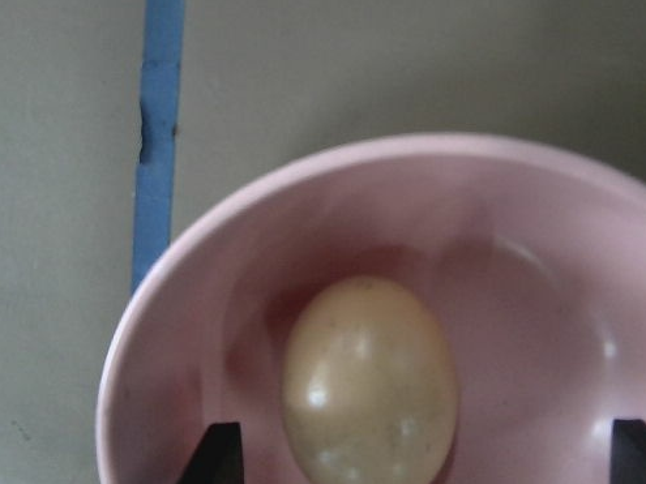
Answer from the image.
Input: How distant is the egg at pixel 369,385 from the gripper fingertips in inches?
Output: 1.3 inches.
